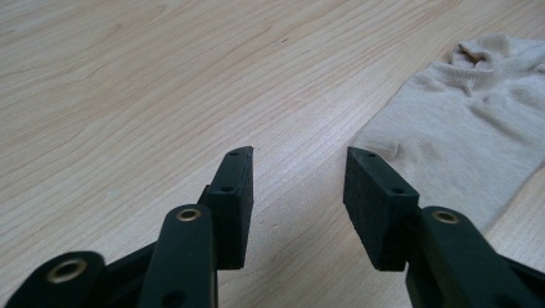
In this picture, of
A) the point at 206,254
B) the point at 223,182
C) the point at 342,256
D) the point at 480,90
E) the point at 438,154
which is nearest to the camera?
the point at 206,254

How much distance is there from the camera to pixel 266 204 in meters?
0.146

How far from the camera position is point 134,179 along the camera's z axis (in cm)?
15.8

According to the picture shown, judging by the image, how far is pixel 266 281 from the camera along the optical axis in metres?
0.126

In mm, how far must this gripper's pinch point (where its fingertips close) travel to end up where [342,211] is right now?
45

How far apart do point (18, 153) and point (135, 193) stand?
0.283ft

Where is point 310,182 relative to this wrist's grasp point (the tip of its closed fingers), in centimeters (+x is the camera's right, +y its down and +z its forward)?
(1.1, 0.9, 3.9)

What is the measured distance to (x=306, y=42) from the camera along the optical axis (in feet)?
0.700

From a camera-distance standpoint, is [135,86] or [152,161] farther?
[135,86]

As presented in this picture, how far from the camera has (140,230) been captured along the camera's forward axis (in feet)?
0.465

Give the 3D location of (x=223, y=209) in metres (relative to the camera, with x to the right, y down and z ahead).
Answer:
(-0.013, 0.015, 0.075)

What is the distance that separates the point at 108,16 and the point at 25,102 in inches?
4.16

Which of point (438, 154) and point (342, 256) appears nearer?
point (342, 256)

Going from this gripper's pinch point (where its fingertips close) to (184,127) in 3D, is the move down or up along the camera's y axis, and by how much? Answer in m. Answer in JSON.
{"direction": "up", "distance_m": 0.023}

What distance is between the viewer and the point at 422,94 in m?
0.179

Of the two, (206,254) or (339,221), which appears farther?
(339,221)

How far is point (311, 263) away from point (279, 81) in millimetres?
120

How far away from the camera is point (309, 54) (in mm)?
206

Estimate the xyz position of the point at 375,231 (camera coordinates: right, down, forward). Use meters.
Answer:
(0.029, 0.022, 0.078)

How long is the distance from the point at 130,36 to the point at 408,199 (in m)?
0.245

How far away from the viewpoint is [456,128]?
16.4 cm

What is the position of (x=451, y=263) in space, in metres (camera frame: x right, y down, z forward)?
(0.034, 0.021, 0.053)

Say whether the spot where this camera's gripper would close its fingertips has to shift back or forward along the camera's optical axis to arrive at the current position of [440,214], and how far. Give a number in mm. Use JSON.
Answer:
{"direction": "back", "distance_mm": 44}

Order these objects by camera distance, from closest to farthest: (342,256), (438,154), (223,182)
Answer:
(223,182)
(342,256)
(438,154)

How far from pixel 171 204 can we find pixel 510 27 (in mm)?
274

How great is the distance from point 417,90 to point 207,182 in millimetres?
146

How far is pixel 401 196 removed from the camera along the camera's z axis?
0.071 m
